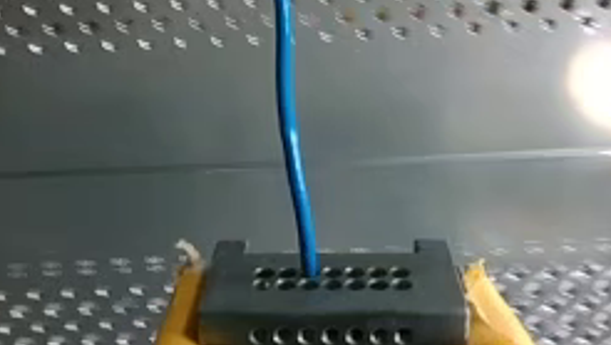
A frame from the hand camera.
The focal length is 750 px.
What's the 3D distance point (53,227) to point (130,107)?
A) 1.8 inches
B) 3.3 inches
B
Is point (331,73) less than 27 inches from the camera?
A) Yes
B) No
A
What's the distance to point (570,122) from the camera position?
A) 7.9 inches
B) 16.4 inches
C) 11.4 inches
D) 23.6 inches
B
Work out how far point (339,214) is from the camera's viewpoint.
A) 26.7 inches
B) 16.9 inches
B
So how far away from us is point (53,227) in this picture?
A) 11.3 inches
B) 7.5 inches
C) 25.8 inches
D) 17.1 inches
D
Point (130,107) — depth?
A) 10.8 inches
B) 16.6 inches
B
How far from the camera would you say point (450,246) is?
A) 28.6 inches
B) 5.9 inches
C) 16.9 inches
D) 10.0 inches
C
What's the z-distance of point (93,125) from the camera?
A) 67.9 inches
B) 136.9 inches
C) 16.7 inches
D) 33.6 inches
C
